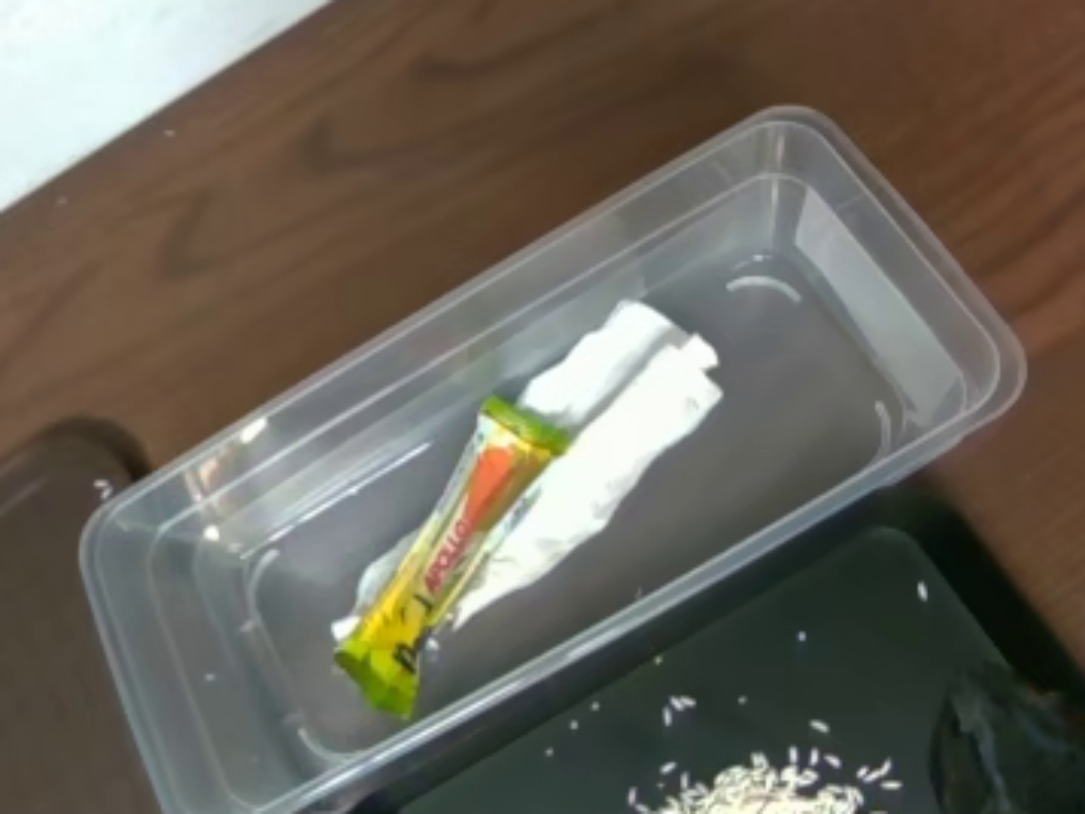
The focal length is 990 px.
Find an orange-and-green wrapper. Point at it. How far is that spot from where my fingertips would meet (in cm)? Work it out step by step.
Where the fingertips would meet: at (432, 742), depth ≈ 9.5 cm
Orange-and-green wrapper: at (515, 448), depth ≈ 42.3 cm
Ahead = object depth - fingertip depth = 42.3 - 9.5 = 32.8 cm
Right of the fingertips ≈ 3.5 cm
Down from the fingertips ≈ -0.6 cm
Straight-line distance = √(ahead² + right² + down²) = √(32.8² + 3.5² + (-0.6)²) = 33.0 cm
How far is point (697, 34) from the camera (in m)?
0.487
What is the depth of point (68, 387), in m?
0.522
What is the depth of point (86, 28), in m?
0.493
